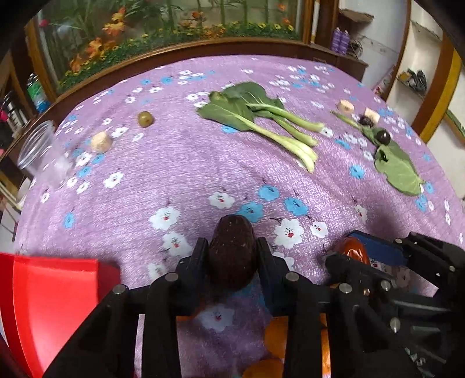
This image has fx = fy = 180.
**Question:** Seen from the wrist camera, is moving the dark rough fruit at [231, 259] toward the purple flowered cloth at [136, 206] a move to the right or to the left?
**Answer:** left

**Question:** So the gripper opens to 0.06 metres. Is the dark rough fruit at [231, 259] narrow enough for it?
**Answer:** yes

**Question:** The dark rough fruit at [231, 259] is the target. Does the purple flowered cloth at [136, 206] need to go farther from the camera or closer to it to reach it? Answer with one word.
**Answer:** closer

